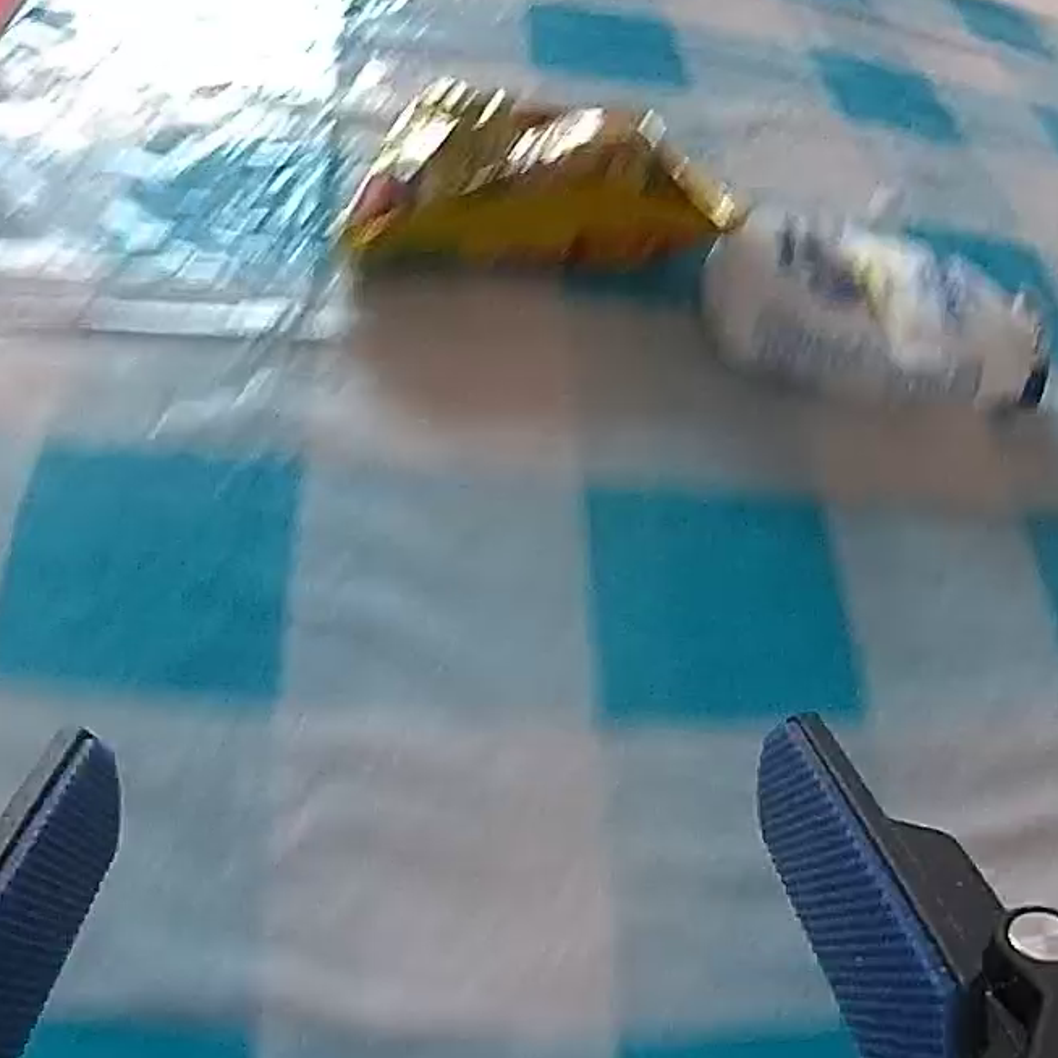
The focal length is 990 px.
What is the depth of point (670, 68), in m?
0.32
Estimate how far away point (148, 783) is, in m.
0.16
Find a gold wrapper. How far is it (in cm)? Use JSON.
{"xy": [482, 175], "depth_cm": 22.9}
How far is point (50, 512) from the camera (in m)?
0.19
